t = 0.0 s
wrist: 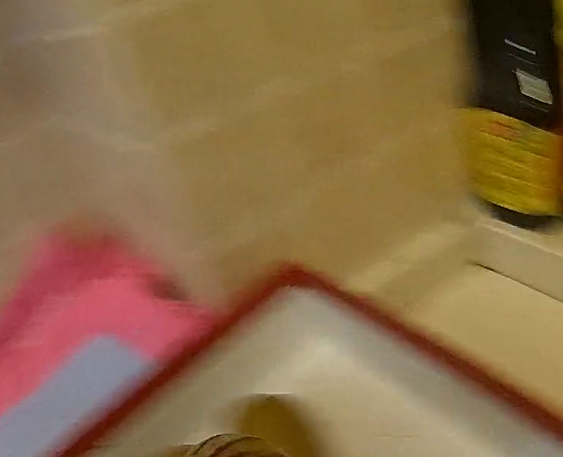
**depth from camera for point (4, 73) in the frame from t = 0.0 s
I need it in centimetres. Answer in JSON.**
{"value_cm": 43.0}

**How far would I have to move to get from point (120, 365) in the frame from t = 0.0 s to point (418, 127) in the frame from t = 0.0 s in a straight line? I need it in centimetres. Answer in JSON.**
{"value_cm": 28.8}

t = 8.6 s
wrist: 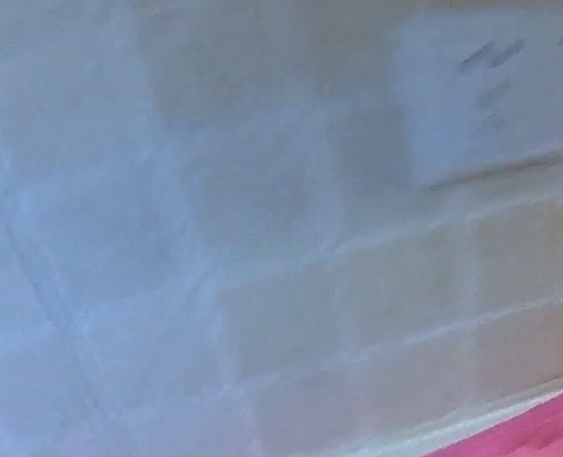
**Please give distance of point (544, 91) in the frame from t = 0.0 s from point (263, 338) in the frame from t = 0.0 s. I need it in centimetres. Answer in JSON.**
{"value_cm": 27.7}

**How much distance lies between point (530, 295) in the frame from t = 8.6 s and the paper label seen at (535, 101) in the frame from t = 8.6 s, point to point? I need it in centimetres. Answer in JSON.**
{"value_cm": 12.6}

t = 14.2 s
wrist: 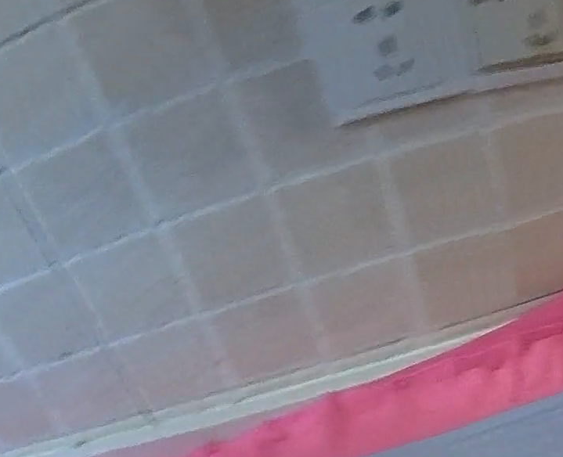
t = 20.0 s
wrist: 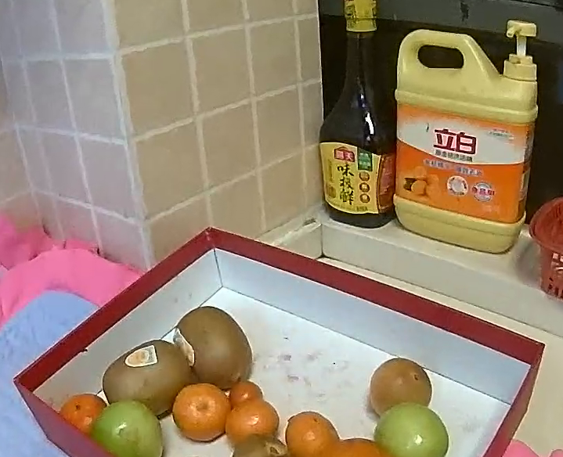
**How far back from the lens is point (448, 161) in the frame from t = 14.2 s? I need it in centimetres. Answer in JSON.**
{"value_cm": 36.9}

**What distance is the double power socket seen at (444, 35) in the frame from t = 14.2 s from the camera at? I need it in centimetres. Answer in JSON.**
{"value_cm": 33.0}

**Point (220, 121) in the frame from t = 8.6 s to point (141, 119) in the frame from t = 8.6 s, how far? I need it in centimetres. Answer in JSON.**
{"value_cm": 3.7}

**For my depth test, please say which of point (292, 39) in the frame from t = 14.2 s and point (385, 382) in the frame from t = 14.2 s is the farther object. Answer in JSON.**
{"value": "point (385, 382) in the frame from t = 14.2 s"}

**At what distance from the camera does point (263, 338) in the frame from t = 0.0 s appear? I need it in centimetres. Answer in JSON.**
{"value_cm": 36.4}

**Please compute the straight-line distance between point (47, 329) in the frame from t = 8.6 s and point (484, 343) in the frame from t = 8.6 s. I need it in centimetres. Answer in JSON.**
{"value_cm": 26.6}

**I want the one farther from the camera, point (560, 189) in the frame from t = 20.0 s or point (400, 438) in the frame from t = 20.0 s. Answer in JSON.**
{"value": "point (560, 189) in the frame from t = 20.0 s"}

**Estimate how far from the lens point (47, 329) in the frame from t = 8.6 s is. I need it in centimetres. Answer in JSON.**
{"value_cm": 29.9}

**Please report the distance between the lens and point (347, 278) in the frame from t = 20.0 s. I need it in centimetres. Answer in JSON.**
{"value_cm": 45.1}

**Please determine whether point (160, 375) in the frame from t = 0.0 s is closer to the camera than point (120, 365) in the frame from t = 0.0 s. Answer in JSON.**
{"value": true}

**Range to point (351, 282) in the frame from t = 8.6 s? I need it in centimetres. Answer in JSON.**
{"value_cm": 31.9}

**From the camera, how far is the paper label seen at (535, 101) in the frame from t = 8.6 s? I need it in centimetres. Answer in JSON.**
{"value_cm": 28.6}

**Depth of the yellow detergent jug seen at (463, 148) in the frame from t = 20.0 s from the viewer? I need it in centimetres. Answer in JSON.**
{"value_cm": 58.3}

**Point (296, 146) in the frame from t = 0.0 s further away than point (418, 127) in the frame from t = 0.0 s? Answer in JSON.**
{"value": false}

